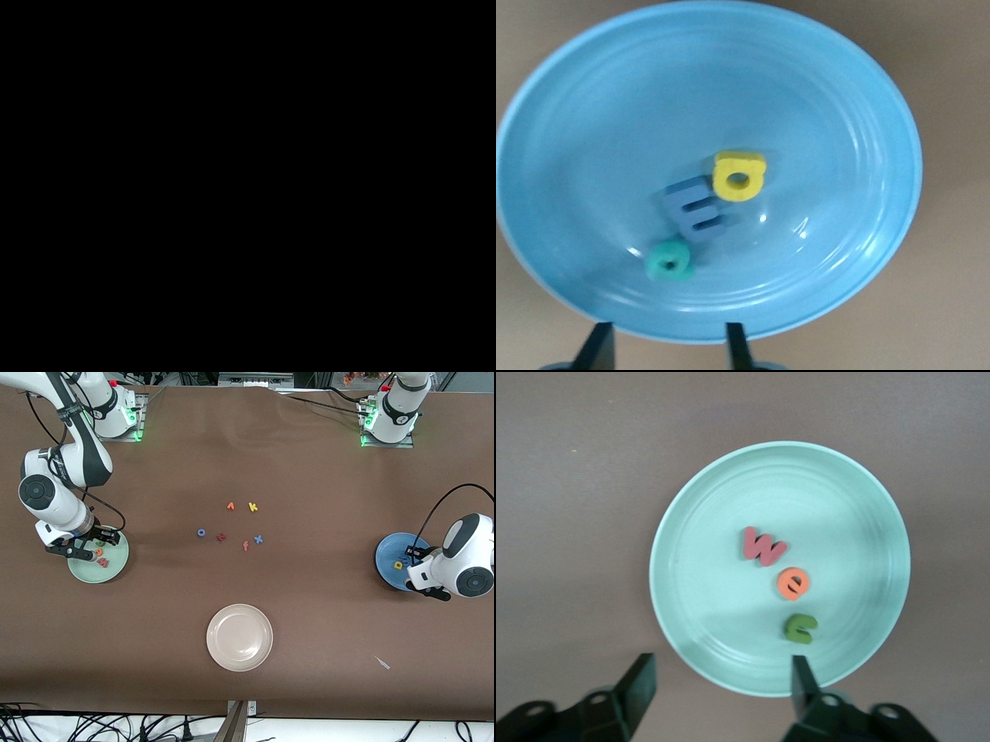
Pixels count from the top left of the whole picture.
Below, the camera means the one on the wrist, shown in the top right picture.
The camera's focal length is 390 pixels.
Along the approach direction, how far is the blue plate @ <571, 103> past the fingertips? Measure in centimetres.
0.7 centimetres
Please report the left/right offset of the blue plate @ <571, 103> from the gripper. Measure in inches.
Left 1.6 inches
